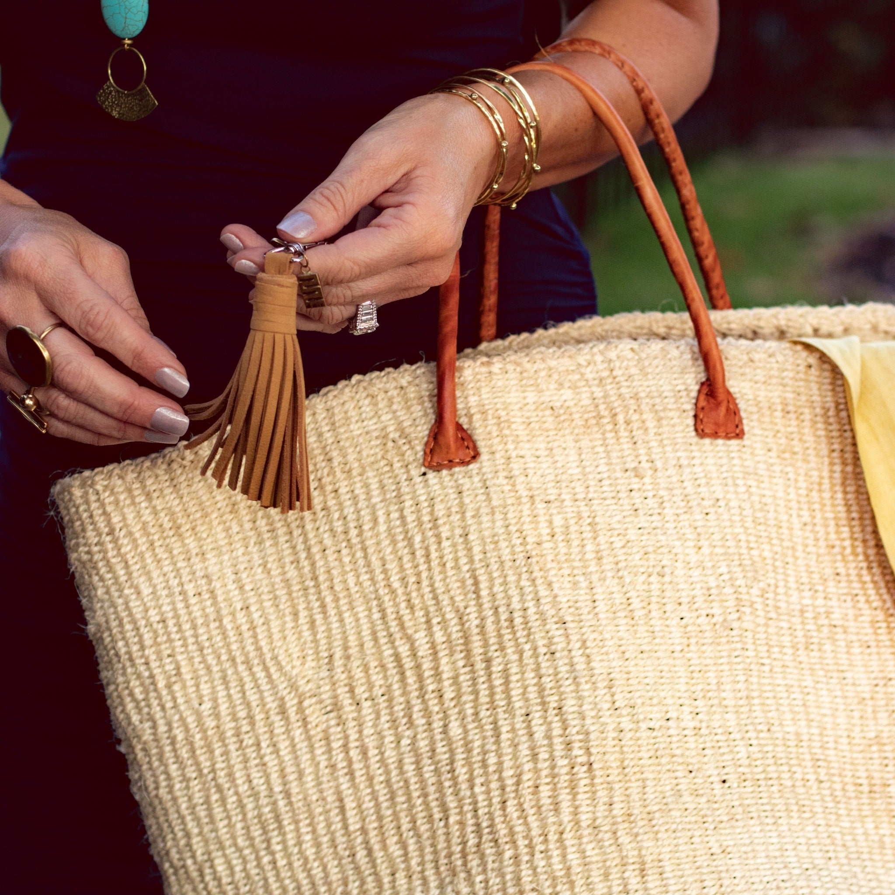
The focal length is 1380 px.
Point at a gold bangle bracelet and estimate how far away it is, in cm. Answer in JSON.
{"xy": [524, 120], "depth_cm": 68.4}
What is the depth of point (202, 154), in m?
0.697
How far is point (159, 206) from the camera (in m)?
0.699
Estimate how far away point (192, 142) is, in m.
0.695
